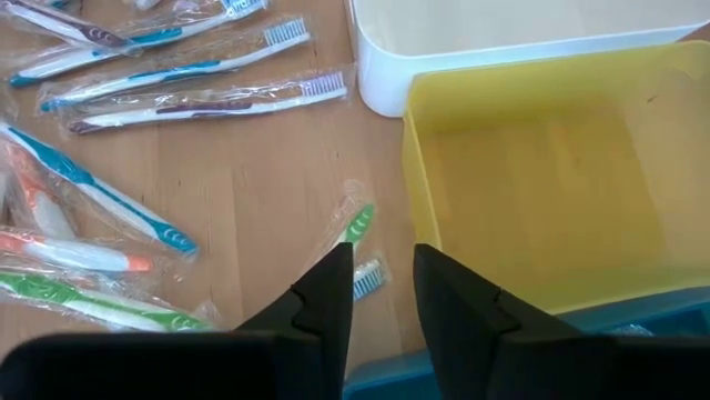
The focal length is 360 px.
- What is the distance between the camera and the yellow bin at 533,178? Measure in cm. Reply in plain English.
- Close to 24.6 cm.
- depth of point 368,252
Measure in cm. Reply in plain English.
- It's about 23.1 cm away.
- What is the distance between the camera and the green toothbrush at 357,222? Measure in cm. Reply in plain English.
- Approximately 22.3 cm.
